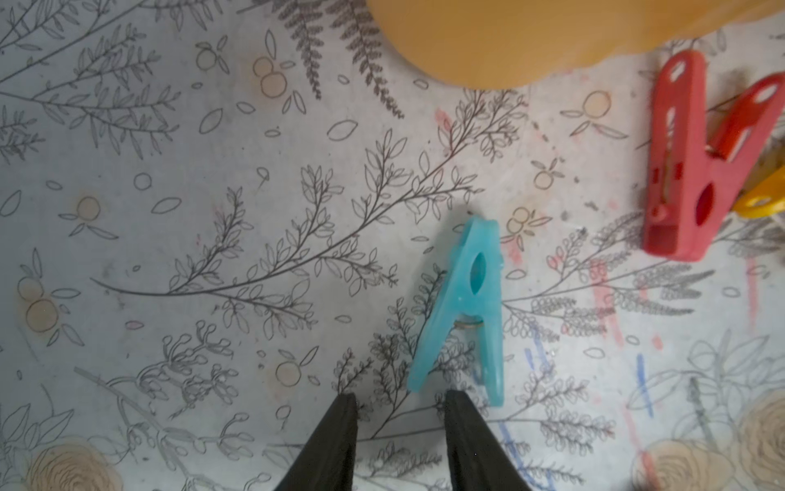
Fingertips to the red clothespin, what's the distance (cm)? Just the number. 11.1
